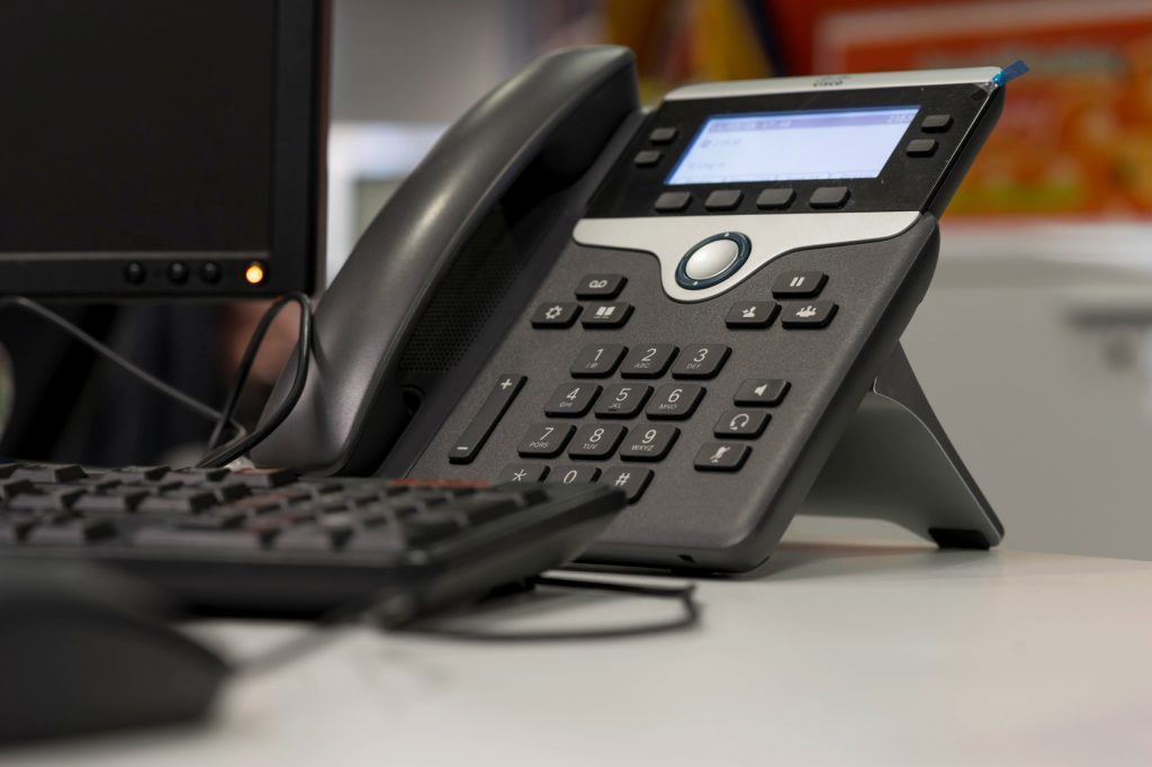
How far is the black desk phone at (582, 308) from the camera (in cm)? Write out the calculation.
Edges: (251, 458), (961, 458)
True size across the view ≈ 24.6 cm
Apparent size = 961 - 251 = 710 px
Focal length ≈ 2550 px
Distance = focal length · true size / apparent size = 2550 · 24.6 / 710 = 88.4 cm
